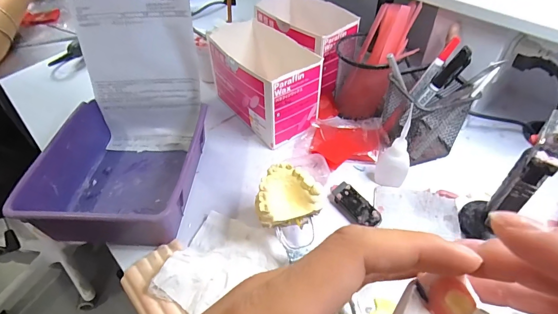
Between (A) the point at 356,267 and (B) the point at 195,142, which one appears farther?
(B) the point at 195,142

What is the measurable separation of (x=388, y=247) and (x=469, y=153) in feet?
1.306

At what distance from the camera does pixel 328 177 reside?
0.412 m

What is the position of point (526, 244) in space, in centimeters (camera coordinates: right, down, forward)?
(6.8, 2.4, 9.3)

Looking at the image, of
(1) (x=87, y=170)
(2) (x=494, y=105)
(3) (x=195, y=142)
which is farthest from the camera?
(2) (x=494, y=105)

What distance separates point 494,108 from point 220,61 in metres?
0.412

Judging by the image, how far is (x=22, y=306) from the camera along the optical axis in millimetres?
1136

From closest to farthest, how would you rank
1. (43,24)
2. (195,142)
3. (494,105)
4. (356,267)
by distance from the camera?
(356,267) → (195,142) → (494,105) → (43,24)

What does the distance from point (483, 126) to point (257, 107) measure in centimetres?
32.5

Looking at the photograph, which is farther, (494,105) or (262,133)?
(494,105)

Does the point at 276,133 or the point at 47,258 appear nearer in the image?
the point at 276,133

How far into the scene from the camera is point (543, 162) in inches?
10.22

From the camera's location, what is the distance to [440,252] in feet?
0.366

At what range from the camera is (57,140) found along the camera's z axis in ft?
1.247

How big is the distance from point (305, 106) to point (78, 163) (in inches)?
11.31

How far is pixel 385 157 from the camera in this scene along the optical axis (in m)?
0.385

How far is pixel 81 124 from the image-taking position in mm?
417

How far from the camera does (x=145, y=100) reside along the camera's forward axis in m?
0.433

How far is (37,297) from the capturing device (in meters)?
1.165

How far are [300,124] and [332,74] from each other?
0.106m

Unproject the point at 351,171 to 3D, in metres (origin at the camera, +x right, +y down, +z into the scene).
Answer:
(0.091, 0.019, 0.424)

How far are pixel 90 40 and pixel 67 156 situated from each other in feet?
0.452

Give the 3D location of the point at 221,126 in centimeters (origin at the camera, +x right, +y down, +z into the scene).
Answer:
(-8.4, -4.5, 49.3)
